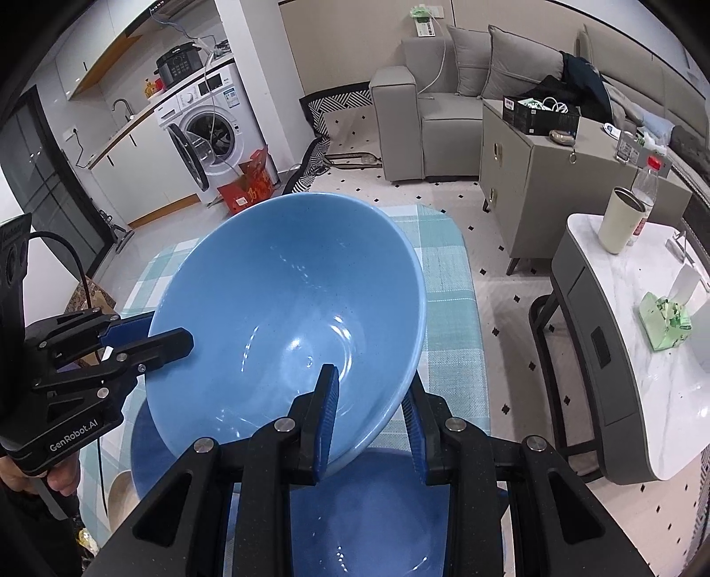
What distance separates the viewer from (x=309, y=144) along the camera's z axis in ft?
5.167

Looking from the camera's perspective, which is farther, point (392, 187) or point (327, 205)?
point (392, 187)

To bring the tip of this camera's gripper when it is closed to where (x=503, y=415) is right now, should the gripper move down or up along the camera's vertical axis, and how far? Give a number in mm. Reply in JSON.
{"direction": "down", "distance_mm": 248}

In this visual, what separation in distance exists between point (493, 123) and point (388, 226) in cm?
84.1

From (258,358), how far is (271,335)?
1.9 cm

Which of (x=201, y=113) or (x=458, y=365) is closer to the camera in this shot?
(x=458, y=365)

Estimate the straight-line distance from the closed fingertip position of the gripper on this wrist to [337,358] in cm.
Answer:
5.2

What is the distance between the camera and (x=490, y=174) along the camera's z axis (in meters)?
0.810

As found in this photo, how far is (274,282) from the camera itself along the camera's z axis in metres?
0.186

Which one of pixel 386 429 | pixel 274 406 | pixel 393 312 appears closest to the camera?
pixel 393 312

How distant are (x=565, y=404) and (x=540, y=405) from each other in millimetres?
82

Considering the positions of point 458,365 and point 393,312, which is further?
point 458,365

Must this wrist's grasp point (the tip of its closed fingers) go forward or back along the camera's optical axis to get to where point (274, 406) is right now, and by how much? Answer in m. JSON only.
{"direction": "forward", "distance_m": 0.033}

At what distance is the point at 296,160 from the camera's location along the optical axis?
1406 mm

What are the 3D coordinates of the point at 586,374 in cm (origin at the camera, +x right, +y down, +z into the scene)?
(46.3, 14.3, 42.4)

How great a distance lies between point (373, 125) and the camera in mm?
1618

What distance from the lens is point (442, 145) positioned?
1022 millimetres

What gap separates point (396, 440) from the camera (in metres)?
0.234

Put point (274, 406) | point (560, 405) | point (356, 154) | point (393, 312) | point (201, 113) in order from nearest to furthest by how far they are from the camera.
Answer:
point (393, 312) → point (274, 406) → point (560, 405) → point (201, 113) → point (356, 154)

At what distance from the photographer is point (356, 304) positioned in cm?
17.2

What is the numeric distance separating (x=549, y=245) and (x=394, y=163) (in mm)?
798

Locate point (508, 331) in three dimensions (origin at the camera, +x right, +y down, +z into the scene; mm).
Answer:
(420, 72, 738)

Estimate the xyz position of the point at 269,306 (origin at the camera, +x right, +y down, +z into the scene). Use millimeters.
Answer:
(-71, 0, 189)

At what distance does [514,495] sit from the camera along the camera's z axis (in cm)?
5.8

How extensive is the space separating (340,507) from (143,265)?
2039 millimetres

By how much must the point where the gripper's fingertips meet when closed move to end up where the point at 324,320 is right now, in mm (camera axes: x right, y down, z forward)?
(-31, -27, 58)

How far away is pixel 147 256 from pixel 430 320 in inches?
80.71
